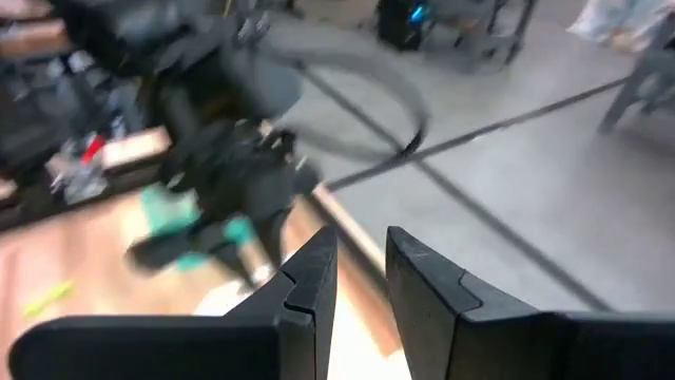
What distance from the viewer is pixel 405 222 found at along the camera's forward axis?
1702mm

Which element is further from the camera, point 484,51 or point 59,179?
point 484,51

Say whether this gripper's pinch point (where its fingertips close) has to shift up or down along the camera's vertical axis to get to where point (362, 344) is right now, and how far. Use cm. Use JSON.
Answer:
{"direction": "down", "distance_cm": 16.1}

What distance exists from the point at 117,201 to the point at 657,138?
317.5 centimetres

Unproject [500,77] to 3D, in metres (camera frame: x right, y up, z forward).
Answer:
(1.476, 0.979, 3.040)

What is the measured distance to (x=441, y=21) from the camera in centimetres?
308.9

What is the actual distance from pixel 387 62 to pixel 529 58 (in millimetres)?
1476

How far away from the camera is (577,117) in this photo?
8.359 ft

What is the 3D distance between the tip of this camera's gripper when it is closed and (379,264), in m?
0.371

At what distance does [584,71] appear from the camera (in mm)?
3227

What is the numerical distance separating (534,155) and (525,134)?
0.822 ft

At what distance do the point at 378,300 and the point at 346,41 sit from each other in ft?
11.720

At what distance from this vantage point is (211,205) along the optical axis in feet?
0.943

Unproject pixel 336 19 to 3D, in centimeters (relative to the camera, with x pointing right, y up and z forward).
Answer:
(2.1, 201.4, 410.0)

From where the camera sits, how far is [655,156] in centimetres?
218.5

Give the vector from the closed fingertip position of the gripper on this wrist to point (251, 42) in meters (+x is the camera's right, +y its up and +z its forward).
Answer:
(-0.069, 0.120, 0.130)

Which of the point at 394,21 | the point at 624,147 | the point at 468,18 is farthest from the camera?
the point at 394,21

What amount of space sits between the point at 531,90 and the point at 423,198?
5.933 ft

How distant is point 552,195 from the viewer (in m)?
1.879

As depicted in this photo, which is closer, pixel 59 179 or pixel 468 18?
pixel 59 179

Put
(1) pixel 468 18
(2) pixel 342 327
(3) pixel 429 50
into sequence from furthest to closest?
1. (3) pixel 429 50
2. (1) pixel 468 18
3. (2) pixel 342 327

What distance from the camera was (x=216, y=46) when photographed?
0.232 m

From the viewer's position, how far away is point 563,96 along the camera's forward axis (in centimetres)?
280.9

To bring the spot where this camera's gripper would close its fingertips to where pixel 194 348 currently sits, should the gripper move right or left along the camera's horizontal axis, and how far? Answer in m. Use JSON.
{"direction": "left", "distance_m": 0.025}

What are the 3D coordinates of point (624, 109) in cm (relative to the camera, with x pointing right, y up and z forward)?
(213.3, 57.4, 249.2)

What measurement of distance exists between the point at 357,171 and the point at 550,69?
2496mm
